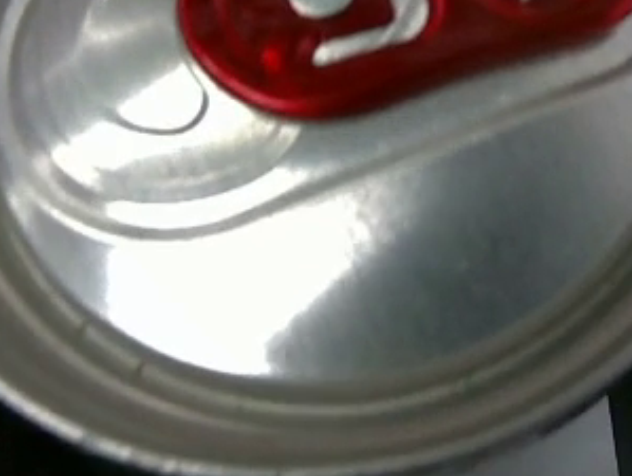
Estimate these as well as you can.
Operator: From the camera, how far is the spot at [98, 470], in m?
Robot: It's roughly 0.086 m from the lens.
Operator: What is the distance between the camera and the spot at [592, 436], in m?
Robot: It's about 0.161 m away.
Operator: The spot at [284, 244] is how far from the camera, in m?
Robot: About 0.076 m.
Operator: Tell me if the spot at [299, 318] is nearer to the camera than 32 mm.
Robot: No.
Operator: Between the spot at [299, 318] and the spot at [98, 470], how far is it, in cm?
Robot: My estimate is 2.6 cm.
